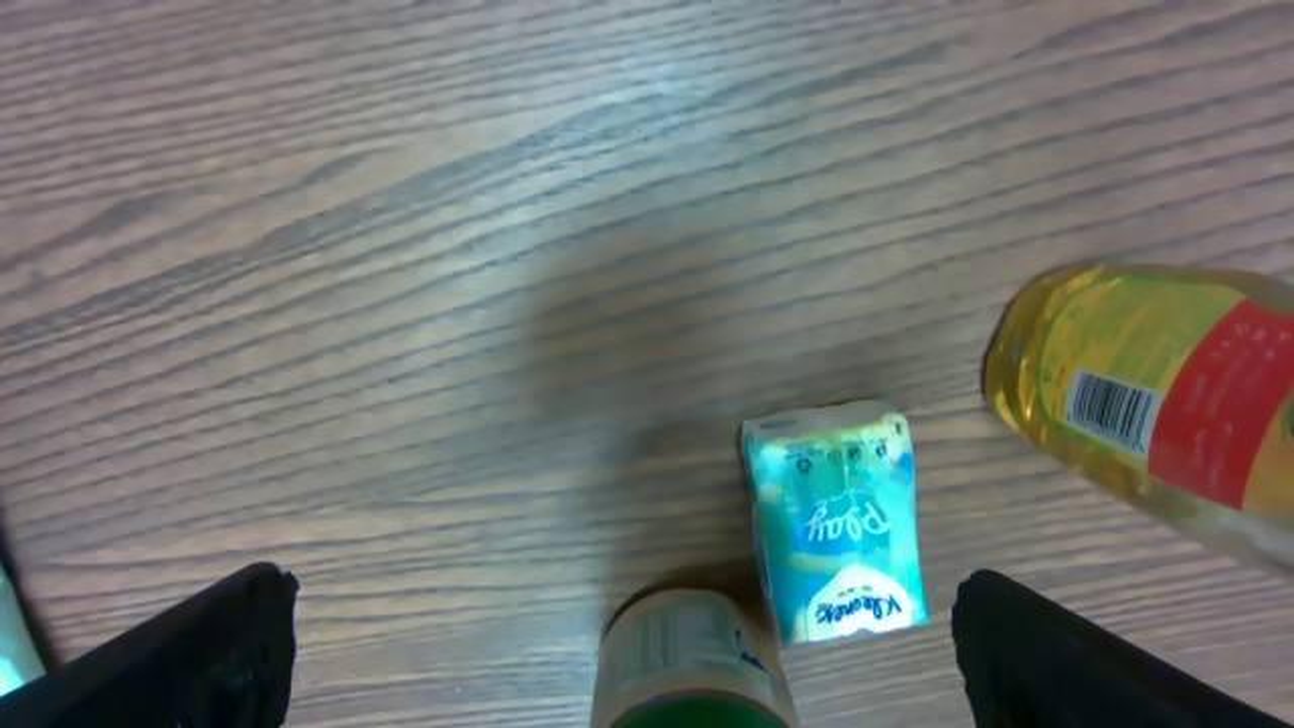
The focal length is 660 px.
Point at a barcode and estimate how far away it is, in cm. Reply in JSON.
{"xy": [1113, 405], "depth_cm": 16.5}
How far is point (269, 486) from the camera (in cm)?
23.6
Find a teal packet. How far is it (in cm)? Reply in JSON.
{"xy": [829, 453], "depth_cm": 20.2}
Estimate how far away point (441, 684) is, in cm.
25.2
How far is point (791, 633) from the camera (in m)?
0.217
